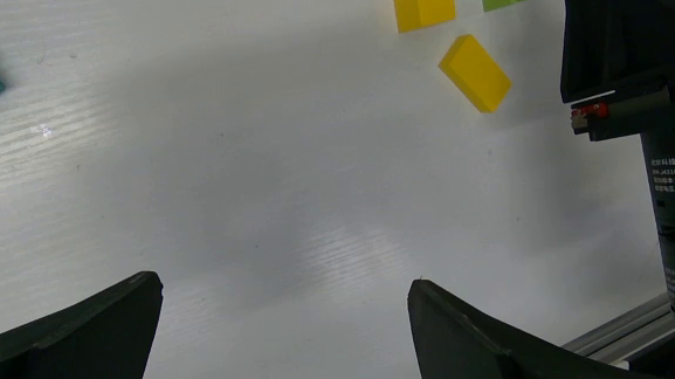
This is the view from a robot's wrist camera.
Q: To set a sponge in the opposite half of the image from the yellow block at (x=468, y=63), should the robot put it in the left or right half?
A: left
Q: Taking the gripper as zero, is the yellow block at (x=468, y=63)'s sideways error toward the camera's left or right?
A: right
